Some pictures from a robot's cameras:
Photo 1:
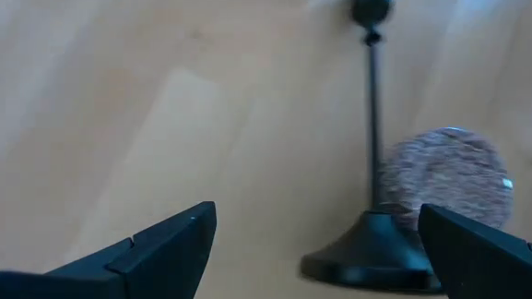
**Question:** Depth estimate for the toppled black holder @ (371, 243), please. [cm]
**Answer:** Maybe 12.3 centimeters.

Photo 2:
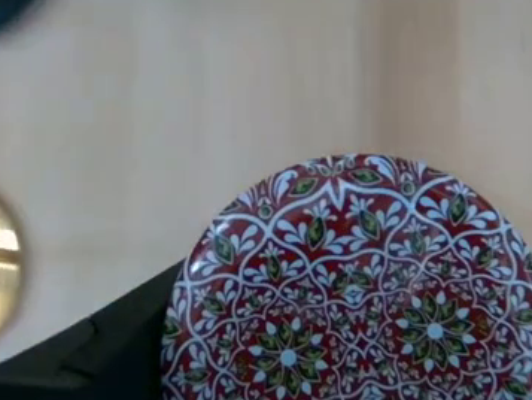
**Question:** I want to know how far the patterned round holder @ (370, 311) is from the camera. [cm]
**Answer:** Around 7.3 centimeters.

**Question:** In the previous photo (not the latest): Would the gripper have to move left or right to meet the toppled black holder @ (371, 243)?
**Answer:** Right, no doubt.

